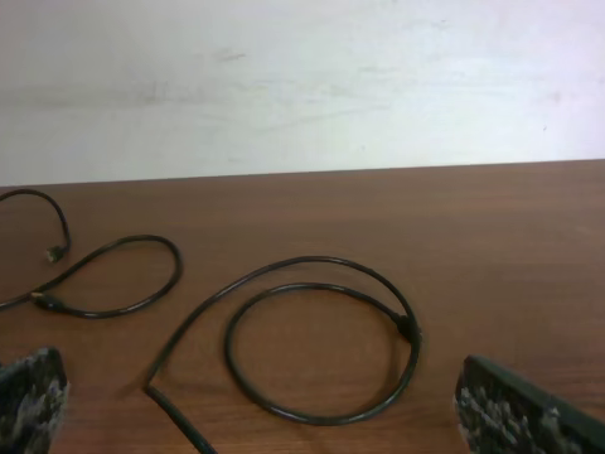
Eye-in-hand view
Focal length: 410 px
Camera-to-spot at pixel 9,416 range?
6.9 cm.
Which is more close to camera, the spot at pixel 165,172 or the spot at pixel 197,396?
It looks like the spot at pixel 197,396 is nearer.
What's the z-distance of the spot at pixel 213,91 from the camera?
It's about 55.6 cm away.
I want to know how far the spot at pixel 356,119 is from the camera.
The depth is 59.1 cm.
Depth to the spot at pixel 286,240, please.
I'd estimate 46.2 cm.
